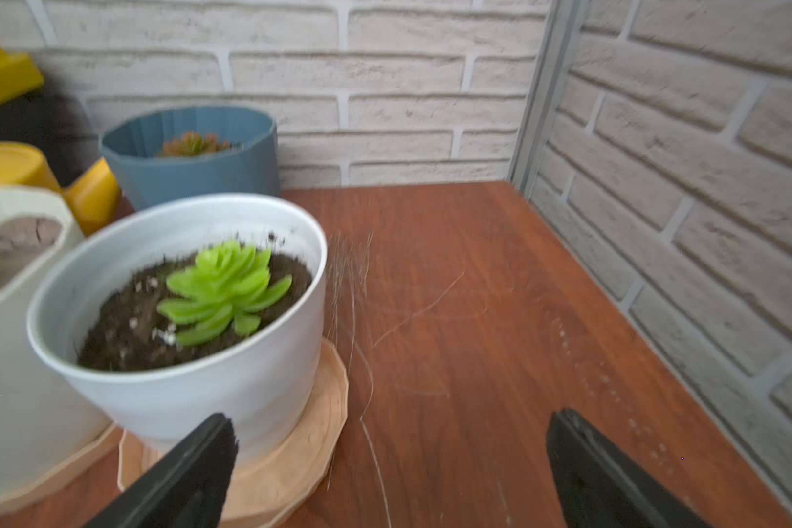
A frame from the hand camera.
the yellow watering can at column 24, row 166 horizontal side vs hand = left
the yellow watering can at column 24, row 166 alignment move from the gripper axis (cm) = left by 27.4, up by 2.7
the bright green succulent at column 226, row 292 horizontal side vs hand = left
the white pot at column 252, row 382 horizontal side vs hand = left
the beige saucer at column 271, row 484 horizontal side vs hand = left
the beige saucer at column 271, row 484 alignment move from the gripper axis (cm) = left by 7.2, down by 11.4
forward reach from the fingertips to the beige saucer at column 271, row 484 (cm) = 5.0
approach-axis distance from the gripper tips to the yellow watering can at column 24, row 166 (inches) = 6.9
